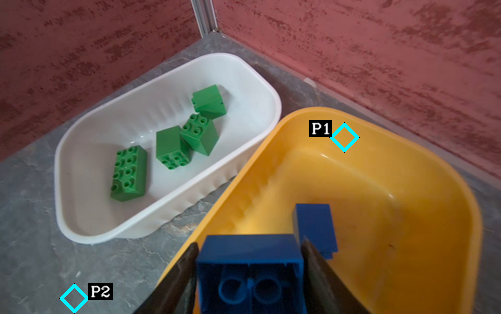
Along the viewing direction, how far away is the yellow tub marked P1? About 0.192 meters.
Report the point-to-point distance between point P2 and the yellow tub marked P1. About 0.329 meters.
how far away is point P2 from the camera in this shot About 0.185 meters.
